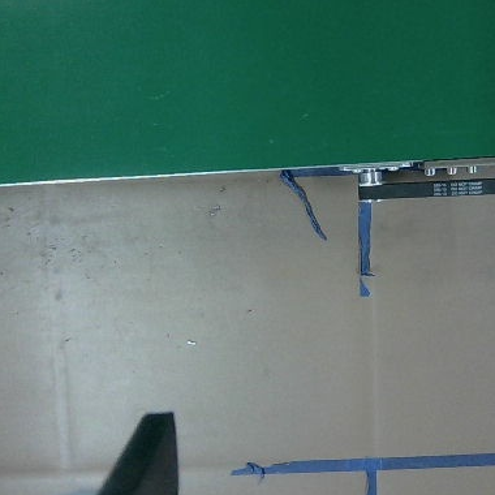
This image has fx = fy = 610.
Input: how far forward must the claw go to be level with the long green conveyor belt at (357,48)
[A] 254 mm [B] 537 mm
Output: A
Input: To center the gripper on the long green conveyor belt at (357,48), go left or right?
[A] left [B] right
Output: B
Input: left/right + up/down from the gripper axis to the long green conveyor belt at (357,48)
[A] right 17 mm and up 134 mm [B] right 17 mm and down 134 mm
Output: A
